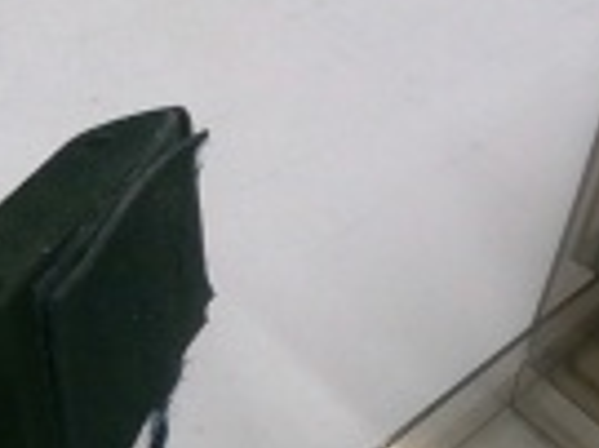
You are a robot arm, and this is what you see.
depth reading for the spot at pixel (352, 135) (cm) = 30
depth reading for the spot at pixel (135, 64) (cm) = 32
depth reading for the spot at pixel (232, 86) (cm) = 31
